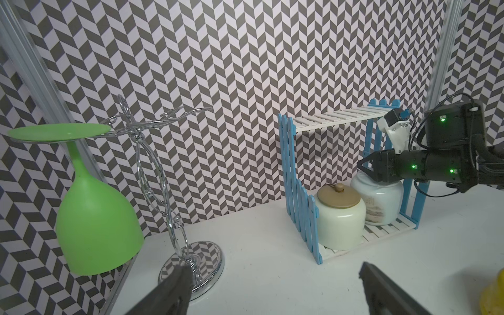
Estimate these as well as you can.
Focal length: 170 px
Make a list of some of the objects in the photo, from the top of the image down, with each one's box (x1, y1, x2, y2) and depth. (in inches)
- blue and white shelf: [278, 99, 425, 264]; 16.8 in
- white glass jar: [350, 170, 403, 225]; 16.5 in
- white jar with brown lid: [314, 183, 366, 250]; 15.0 in

